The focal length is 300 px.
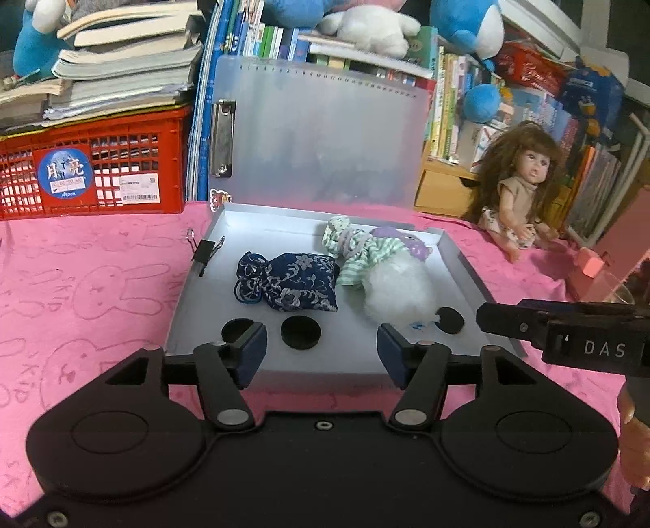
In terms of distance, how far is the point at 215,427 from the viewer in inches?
2.19

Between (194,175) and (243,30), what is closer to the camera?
(243,30)

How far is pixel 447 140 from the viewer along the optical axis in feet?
1.777

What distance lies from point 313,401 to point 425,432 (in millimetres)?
167

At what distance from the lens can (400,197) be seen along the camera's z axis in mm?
483

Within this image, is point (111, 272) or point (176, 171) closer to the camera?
point (111, 272)

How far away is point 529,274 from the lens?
16.64 inches

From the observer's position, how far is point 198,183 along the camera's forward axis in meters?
0.407

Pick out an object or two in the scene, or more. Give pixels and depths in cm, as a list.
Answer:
- navy floral drawstring pouch (288, 282): 26.6 cm
- pink bunny-print cloth (94, 284): 24.6 cm
- fluffy white plush toy (398, 291): 26.6 cm
- flat round black disc (300, 332): 25.3 cm
- black binder clip (204, 252): 27.4 cm
- shallow grey box tray (466, 264): 34.7 cm

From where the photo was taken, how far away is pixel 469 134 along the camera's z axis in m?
0.510

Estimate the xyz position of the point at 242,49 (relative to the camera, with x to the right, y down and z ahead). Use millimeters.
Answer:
(-104, -266, 315)

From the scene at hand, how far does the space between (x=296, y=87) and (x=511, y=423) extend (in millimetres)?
411

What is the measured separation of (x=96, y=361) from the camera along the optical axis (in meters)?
0.183

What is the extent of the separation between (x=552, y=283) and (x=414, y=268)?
0.324 metres

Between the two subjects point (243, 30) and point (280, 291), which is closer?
point (280, 291)

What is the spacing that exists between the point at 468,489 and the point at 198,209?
433mm

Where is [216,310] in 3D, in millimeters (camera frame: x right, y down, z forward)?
(-94, 48, 253)

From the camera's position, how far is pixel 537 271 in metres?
0.438
